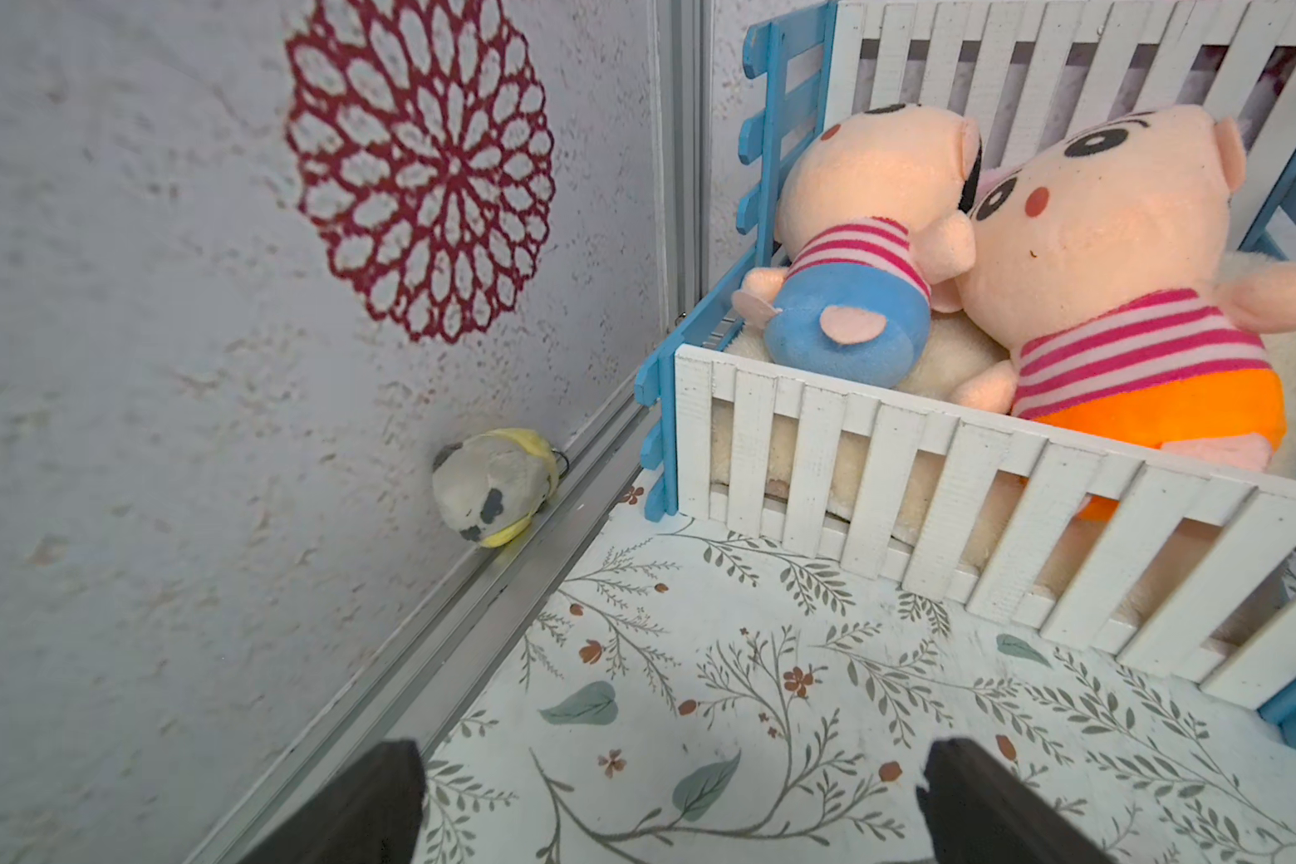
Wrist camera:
Prompt: need width of the small pale plush toy at (494, 485)
Response: 6.1cm

Prompt: Estimate depth: the small pale plush toy at (494, 485).
Response: That's 31.7cm.

Prompt: What is the depth value of the blue-and-white crib at (1051, 511)?
Response: Around 22.9cm.

